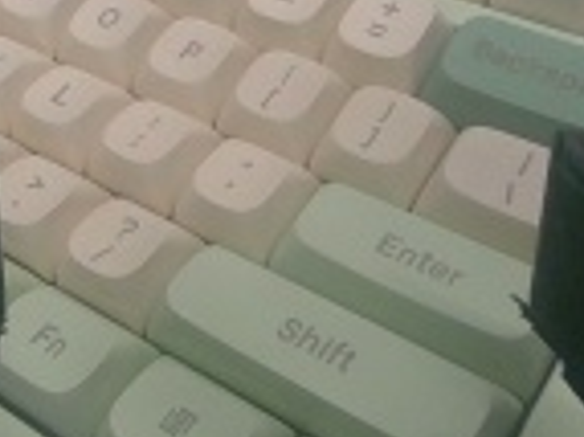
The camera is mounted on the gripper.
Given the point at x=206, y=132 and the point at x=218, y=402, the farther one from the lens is the point at x=206, y=132.
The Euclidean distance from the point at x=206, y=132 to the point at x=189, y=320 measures 3.6 cm.
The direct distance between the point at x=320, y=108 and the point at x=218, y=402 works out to 5.3 cm.
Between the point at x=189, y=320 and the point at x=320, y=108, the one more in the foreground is the point at x=189, y=320.
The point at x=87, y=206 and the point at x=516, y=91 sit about 6.9 cm from each other.
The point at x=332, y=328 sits 12.3 cm from the camera.
